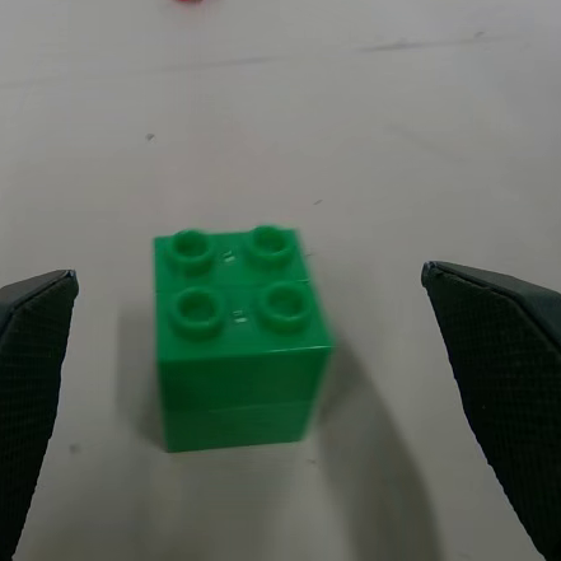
Query: Please check if the green cube at (x=239, y=333)'s width goes beyond 50 mm.
Result: No
Query: The green cube at (x=239, y=333) — real length? Measure in mm. Digits only.
Result: 47
